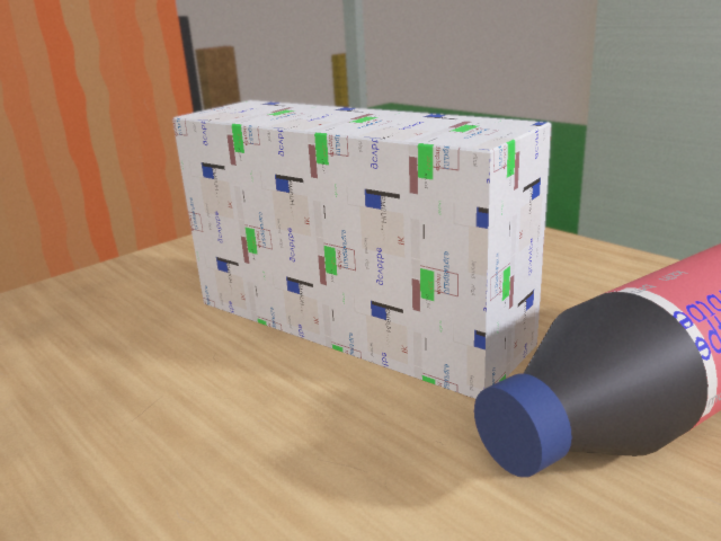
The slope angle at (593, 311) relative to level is 28°.
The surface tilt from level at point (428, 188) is 90°.
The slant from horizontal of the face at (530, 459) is 90°.
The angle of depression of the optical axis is 24°.
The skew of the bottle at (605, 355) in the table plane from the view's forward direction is 58°.
